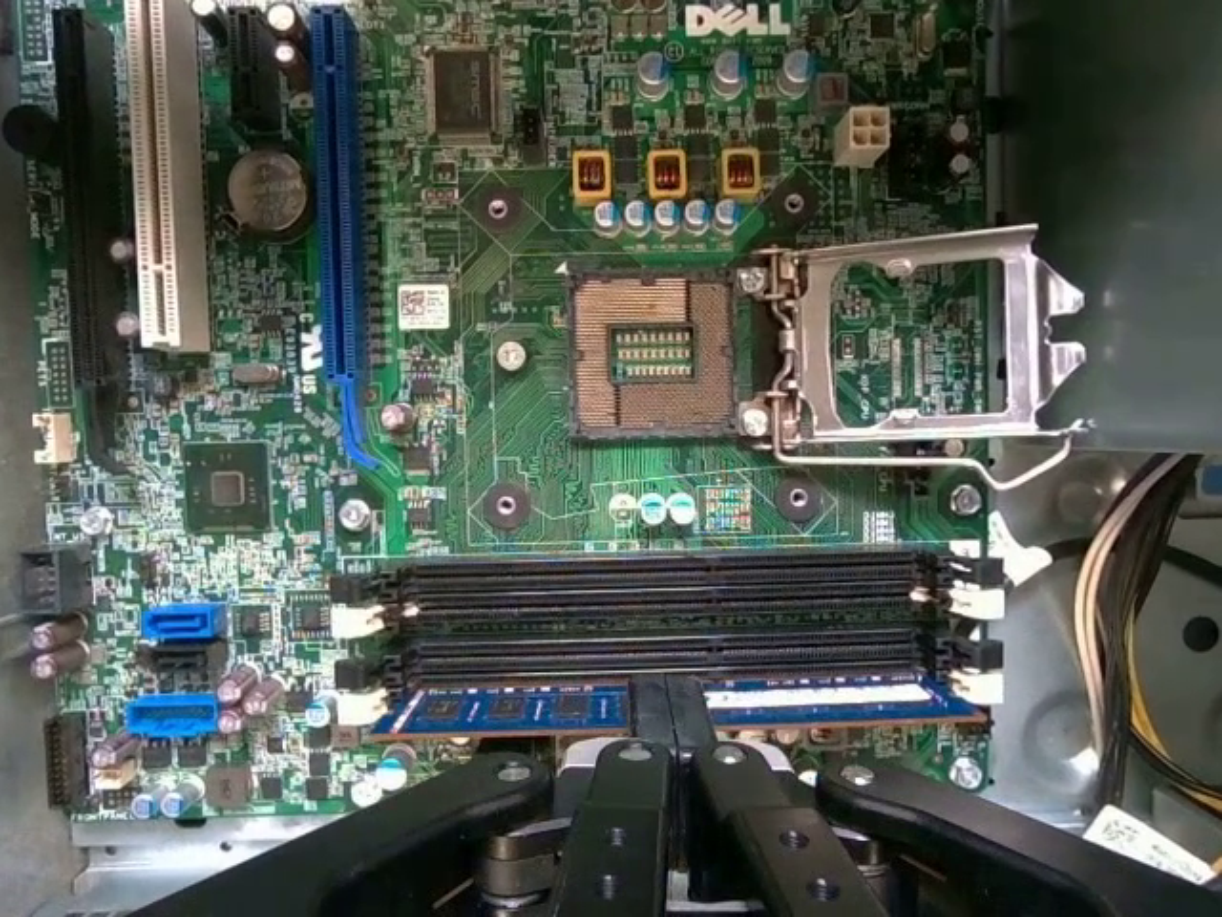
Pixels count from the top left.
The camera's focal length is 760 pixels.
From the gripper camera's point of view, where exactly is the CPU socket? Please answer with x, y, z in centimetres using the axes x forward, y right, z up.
(19.2, 1.1, 3.0)
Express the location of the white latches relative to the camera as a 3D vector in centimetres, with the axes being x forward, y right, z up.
(18.0, 8.8, -5.4)
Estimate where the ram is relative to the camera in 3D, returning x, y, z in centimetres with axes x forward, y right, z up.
(17.7, -0.9, -5.7)
